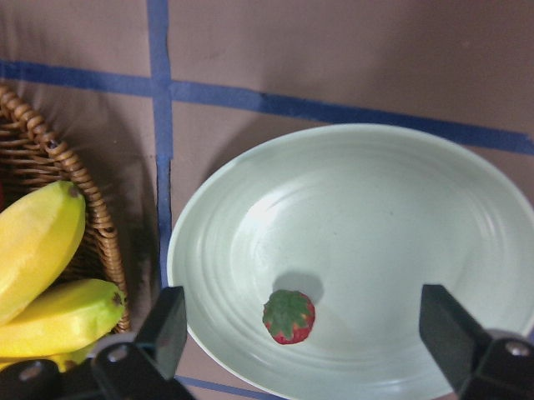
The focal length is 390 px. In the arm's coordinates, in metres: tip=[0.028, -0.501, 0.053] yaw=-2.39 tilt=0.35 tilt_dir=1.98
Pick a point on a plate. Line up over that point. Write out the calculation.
Plate: pixel (355, 214)
Spot straight below the gripper: (310, 215)
Gap right in the picture ≈ 0.023 m
Gap up in the picture ≈ 0.001 m
Picture right, in the arm's axes = (cos(yaw), sin(yaw)) = (cos(-2.39), sin(-2.39)) = (-0.731, -0.683)
Picture up, in the arm's axes = (-sin(yaw), cos(yaw)) = (0.683, -0.731)
Move = gap right × picture right + gap up × picture up = 0.023 × (-0.731, -0.683) + 0.001 × (0.683, -0.731) = (-0.016, -0.016) m
Goal = tip + move = (0.028, -0.501) + (-0.016, -0.016) = (0.012, -0.517) m
Length of the move = √((-0.016)² + (-0.016)²) = 0.023 m
Lined up before the move (within 0.02 m)? 0.023 ≥ 0.02, so no
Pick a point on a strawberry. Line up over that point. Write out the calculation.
Strawberry: pixel (288, 310)
Spot straight below the gripper: (310, 215)
Gap right in the picture ≈ -0.010 m
Gap up in the picture ≈ -0.053 m
Picture right, in the arm's axes = (cos(yaw), sin(yaw)) = (cos(-2.39), sin(-2.39)) = (-0.731, -0.683)
Picture up, in the arm's axes = (-sin(yaw), cos(yaw)) = (0.683, -0.731)
Move = gap right × picture right + gap up × picture up = -0.010 × (-0.731, -0.683) + (-0.053) × (0.683, -0.731) = (-0.029, 0.046) m
Goal = tip + move = (0.028, -0.501) + (-0.029, 0.046) = (-0.001, -0.455) m
Length of the move = √((-0.029)² + 0.046²) = 0.054 m
Lined up before the move (within 0.02 m)? 0.054 ≥ 0.02, so no
